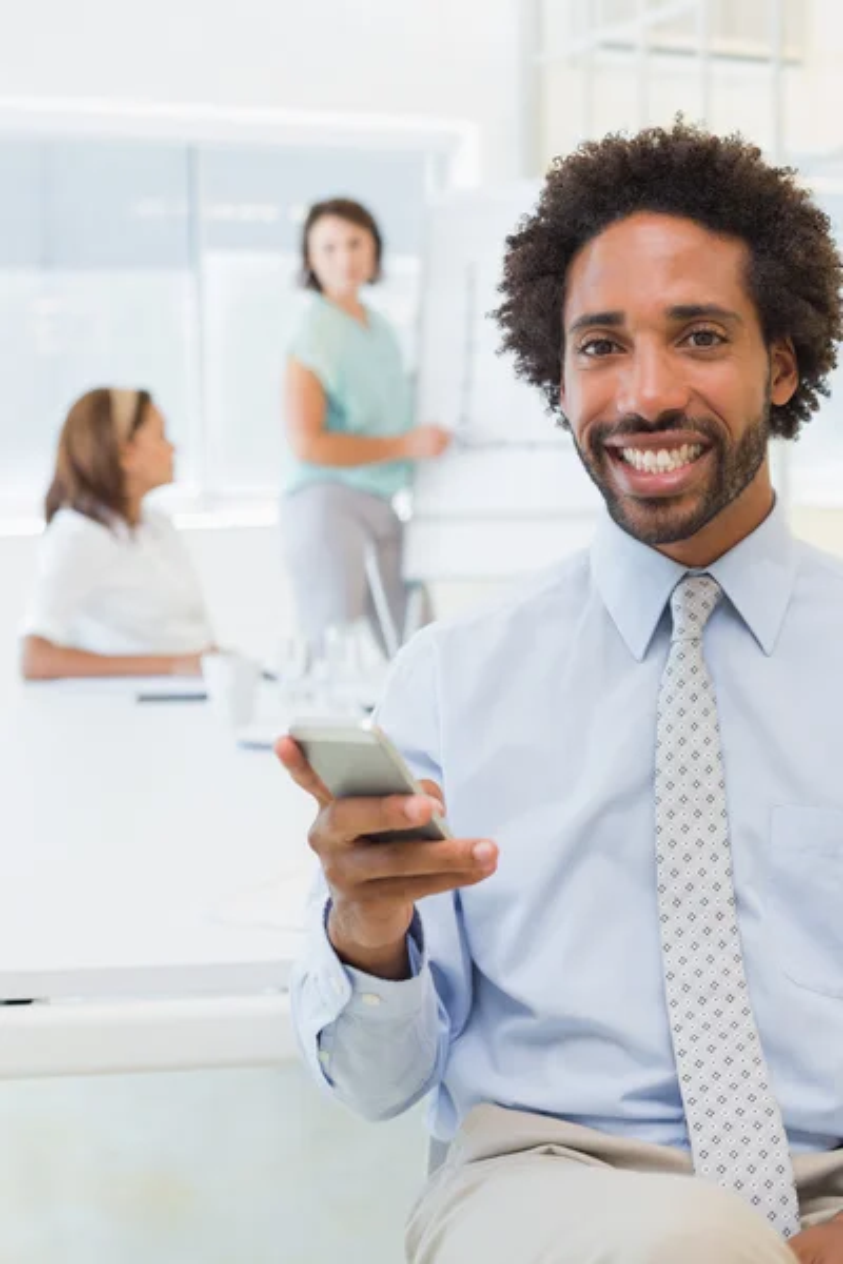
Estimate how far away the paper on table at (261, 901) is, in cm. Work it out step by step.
Endpoints: (210, 912), (306, 911)
True span: about 7.6 cm
Apparent span = sqrt((306 - 210)^2 + (912 - 911)^2) = 96 px
Focal length: about 1730 px
Distance from the camera = focal length * true span / apparent span = 1730 * 7.6 / 96 = 137.0 cm
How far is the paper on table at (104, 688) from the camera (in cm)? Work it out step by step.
Endpoints: (24, 688), (206, 688)
True span: about 31.2 cm
Apparent span = 206 - 24 = 182 px
Distance from the camera = focal length * true span / apparent span = 1730 * 31.2 / 182 = 296.6 cm
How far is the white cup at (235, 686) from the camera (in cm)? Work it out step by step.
Endpoints: (232, 650), (232, 731)
True span: about 10.7 cm
Apparent span = 731 - 650 = 81 px
Distance from the camera = focal length * true span / apparent span = 1730 * 10.7 / 81 = 228.5 cm
